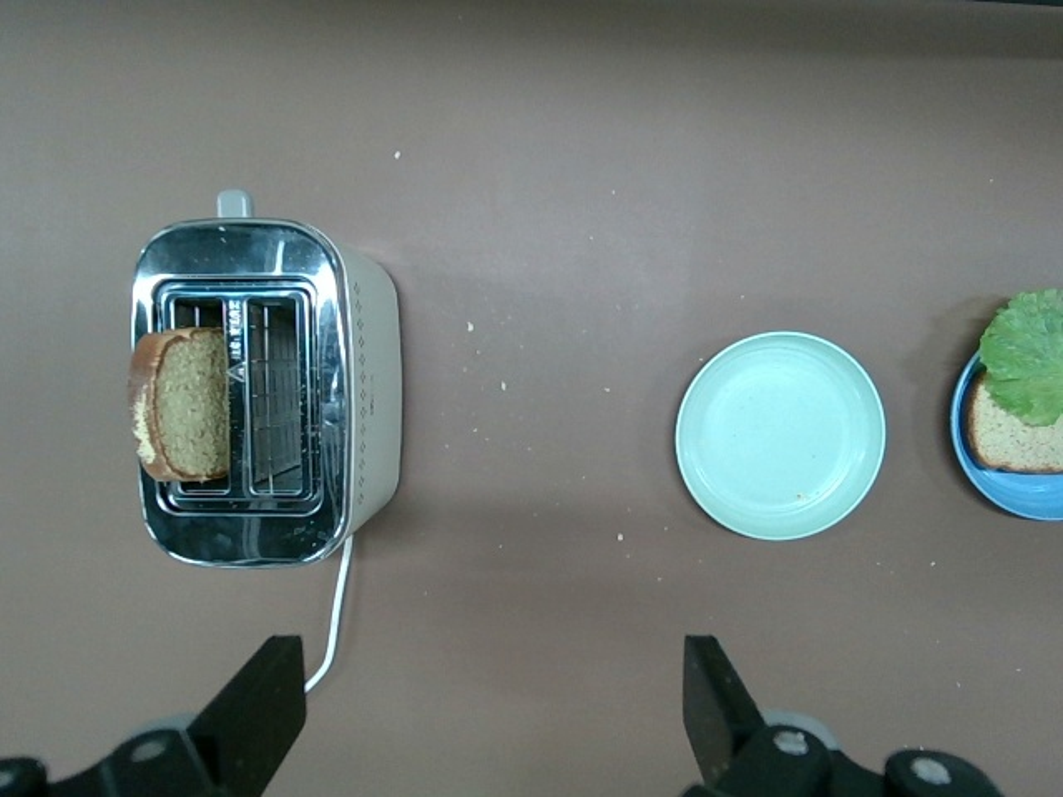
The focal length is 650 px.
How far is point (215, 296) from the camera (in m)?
0.444
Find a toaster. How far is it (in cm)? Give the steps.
Location: (304, 308)
Edges: (260, 218), (276, 565)
Size in the image = sqrt((276 - 260)^2 + (565 - 218)^2) = 347 px
True size ≈ 24.3 cm
Distance = focal length * true size / size in the image = 650 * 24.3 / 347 = 45.5 cm
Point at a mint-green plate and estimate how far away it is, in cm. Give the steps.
Location: (781, 427)
Edges: (676, 435), (884, 435)
Size in the image = 884 - 676 = 208 px
True size ≈ 19.8 cm
Distance = focal length * true size / size in the image = 650 * 19.8 / 208 = 61.9 cm
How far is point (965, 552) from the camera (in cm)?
63.5
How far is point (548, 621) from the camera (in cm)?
64.6
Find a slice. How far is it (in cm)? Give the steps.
Location: (178, 381)
Edges: (176, 329), (180, 480)
Size in the image = sqrt((180 - 176)^2 + (480 - 329)^2) = 151 px
True size ≈ 10.1 cm
Distance = focal length * true size / size in the image = 650 * 10.1 / 151 = 43.5 cm
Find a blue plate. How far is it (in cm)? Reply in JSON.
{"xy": [1032, 497], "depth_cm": 61.6}
